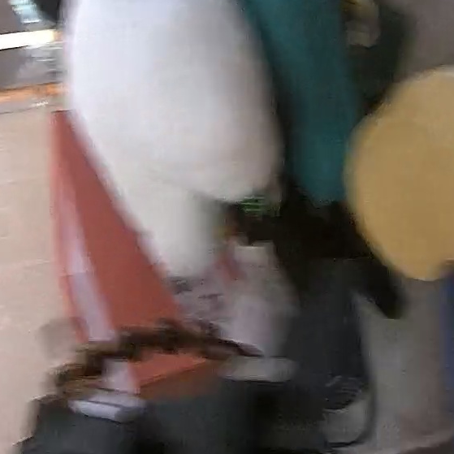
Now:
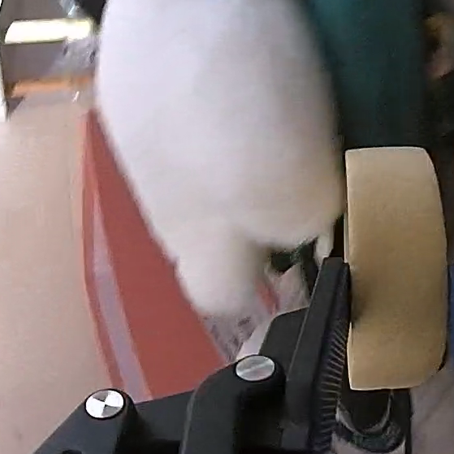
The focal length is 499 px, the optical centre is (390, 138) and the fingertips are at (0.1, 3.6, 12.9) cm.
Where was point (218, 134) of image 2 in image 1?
[174, 113]
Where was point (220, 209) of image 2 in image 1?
[176, 180]
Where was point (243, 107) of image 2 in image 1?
[193, 87]
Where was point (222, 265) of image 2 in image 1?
[182, 232]
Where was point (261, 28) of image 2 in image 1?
[206, 17]
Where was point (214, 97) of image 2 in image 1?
[167, 81]
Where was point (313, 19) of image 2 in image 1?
[248, 6]
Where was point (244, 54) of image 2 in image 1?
[191, 41]
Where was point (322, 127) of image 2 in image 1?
[261, 96]
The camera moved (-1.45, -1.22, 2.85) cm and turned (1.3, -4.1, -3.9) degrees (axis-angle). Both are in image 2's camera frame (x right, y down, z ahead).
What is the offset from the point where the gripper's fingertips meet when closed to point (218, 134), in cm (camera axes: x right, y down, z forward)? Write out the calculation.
Same point in image 1: (174, 113)
Lens distortion: too large to triangulate
Depth by eye ≈ 16.2 cm
Right of the camera ≈ -5.8 cm
Down from the camera ≈ -0.1 cm
Offset = (right, down, depth) − fingertips = (-5.8, -0.1, 16.2) − (0.1, 3.6, 12.9) = (-5.9, -3.7, 3.3) cm
Would the fingertips close on that exact spot? no
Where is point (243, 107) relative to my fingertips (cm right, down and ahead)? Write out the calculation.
Same point in image 1: (193, 87)
Lens distortion: too large to triangulate
Depth by eye ≈ 16.2 cm
Right of the camera = (x − centre x) × depth / focal length = (243 − 390) × 16.2 / 499 = -4.8 cm
Down from the camera = (y − centre y) × depth / focal length = (107 − 138) × 16.2 / 499 = -1.0 cm
Offset = (right, down, depth) − fingertips = (-4.8, -1.0, 16.2) − (0.1, 3.6, 12.9) = (-4.9, -4.6, 3.3) cm
Would the fingertips close on that exact spot? no
